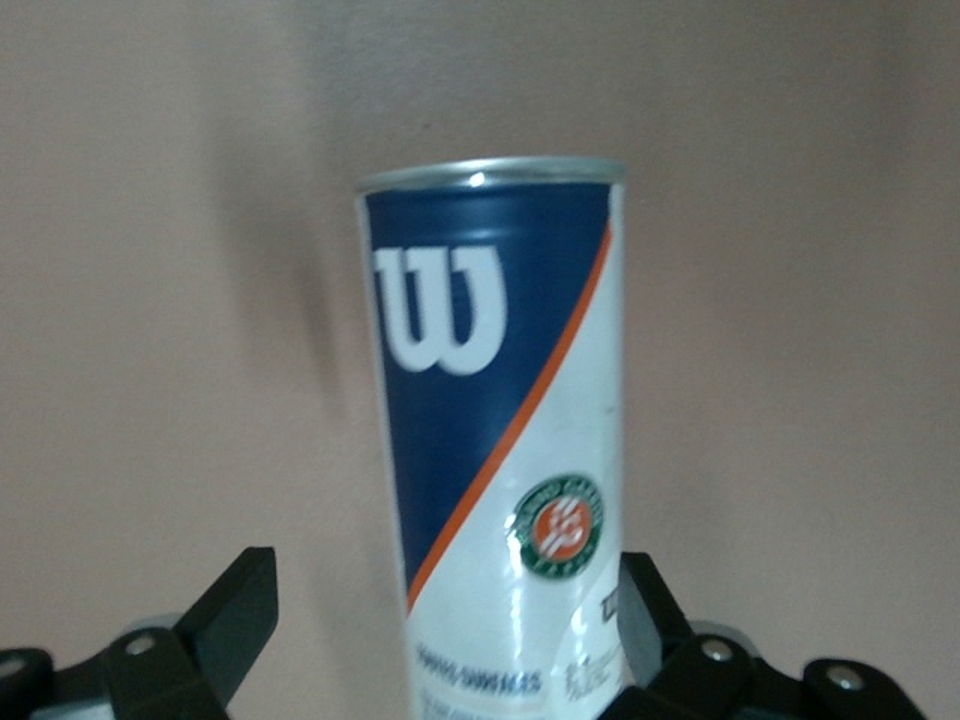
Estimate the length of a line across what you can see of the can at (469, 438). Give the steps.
Actual size ≈ 6.5 cm
Edges: (384, 438), (620, 438)
Size in pixels = 620 - 384 = 236 px
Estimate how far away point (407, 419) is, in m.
0.15
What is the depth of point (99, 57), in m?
0.19
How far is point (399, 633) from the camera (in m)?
0.24
